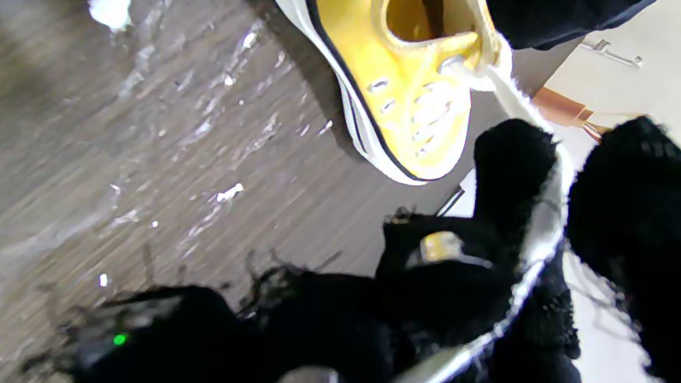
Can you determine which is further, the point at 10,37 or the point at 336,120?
the point at 336,120

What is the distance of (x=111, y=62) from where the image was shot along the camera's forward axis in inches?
5.86

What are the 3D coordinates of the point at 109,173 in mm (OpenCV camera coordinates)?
(-81, -6, 170)

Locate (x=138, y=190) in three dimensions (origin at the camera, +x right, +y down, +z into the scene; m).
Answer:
(-0.078, 0.000, 0.186)

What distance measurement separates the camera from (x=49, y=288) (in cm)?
17.5

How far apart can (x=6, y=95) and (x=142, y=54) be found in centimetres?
4.1

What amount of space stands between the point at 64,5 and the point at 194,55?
0.049 meters

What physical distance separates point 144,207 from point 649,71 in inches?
25.32

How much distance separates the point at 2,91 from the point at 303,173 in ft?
0.571

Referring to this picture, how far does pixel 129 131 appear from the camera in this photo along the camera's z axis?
0.168 metres

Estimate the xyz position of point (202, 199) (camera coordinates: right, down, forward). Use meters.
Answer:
(-0.064, 0.004, 0.222)

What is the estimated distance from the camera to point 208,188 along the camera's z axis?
0.221 meters

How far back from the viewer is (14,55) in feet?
0.412

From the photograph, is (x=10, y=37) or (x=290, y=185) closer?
(x=10, y=37)

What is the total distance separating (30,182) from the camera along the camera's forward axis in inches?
5.78

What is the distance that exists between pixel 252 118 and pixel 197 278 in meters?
0.095

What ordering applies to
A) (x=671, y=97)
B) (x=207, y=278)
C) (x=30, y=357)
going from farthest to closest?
(x=671, y=97) > (x=207, y=278) > (x=30, y=357)

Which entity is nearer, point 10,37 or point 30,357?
point 10,37

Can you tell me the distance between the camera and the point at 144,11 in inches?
5.85

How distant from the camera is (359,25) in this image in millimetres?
165

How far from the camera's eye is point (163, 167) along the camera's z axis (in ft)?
0.624

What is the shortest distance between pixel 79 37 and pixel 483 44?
0.141 metres

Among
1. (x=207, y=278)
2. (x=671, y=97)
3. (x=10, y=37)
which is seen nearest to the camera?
(x=10, y=37)
